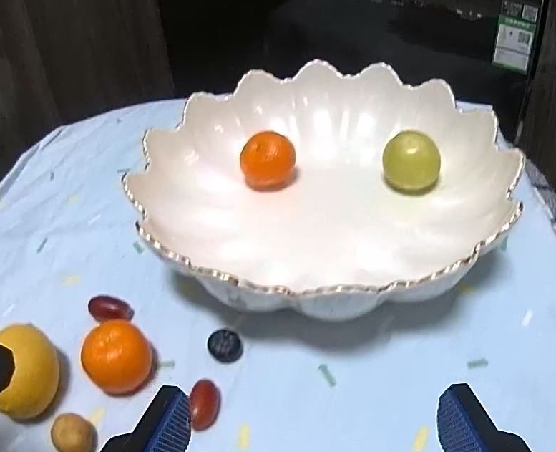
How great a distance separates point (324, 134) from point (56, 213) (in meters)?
0.267

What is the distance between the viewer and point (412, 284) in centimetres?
21.4

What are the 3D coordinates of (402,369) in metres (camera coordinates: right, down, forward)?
(0.072, 0.083, 0.240)

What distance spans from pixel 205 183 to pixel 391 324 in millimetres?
196

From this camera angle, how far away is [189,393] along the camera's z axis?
0.246 meters

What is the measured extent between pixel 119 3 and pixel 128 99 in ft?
0.597

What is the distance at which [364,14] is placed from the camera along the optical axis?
51.5cm

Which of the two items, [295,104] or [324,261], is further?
[295,104]

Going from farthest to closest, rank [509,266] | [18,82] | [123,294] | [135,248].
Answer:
[18,82]
[135,248]
[123,294]
[509,266]

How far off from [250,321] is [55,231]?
216 millimetres

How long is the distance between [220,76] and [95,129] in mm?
279

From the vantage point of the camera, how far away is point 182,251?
0.956ft

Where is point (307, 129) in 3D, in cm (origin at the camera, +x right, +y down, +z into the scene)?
(2.7, -9.1, 40.9)

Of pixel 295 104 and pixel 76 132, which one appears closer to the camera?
pixel 295 104

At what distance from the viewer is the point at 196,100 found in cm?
38.1

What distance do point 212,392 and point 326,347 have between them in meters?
0.075

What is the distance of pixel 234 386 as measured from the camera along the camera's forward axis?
0.810ft

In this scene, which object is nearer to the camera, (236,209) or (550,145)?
(236,209)

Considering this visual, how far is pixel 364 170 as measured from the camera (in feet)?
1.239

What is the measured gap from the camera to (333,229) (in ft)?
1.077

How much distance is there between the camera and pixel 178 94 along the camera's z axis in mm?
798

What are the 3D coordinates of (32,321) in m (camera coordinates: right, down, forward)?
(-0.190, 0.068, 0.295)

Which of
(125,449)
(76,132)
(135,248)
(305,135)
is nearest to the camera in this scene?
(125,449)
